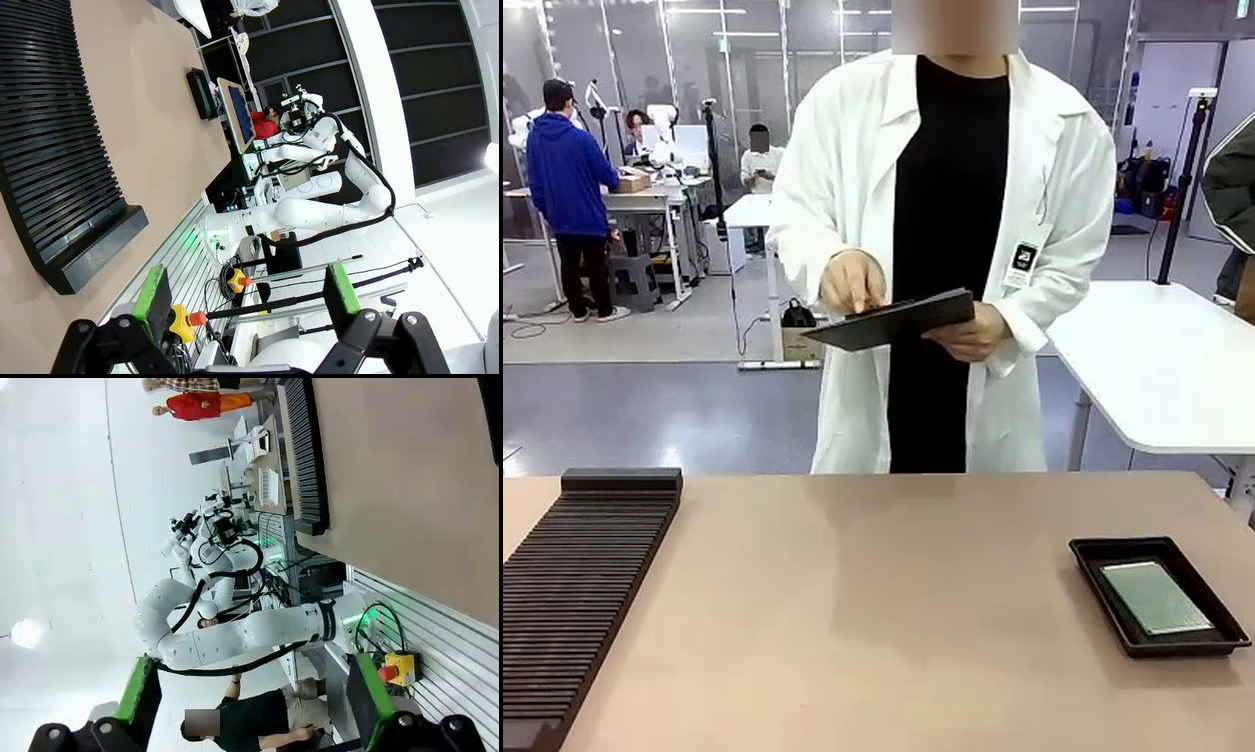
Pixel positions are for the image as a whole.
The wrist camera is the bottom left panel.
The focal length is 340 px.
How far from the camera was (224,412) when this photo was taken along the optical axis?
4.893m

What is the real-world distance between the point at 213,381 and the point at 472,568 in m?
4.143

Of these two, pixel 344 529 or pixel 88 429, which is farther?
pixel 88 429

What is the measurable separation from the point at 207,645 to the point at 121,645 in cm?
477.8

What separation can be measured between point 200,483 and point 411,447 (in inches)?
190.19

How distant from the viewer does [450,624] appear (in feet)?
2.067

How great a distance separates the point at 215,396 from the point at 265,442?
2.721m

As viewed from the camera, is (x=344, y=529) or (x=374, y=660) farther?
(x=374, y=660)

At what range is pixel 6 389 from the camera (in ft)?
12.872

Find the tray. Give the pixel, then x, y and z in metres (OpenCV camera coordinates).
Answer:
(492, 420), at (0.240, -0.142, 0.254)

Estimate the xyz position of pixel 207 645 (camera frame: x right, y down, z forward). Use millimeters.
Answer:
(-121, 235, 982)

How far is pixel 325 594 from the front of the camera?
7.516ft

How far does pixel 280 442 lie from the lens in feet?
6.184

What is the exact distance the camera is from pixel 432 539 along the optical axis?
0.446 meters

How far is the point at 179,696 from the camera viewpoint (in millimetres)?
4224

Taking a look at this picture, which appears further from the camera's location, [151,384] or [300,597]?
[151,384]

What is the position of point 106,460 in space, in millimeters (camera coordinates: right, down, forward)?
(-2119, -1554, 4647)

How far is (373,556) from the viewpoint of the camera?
0.643 meters
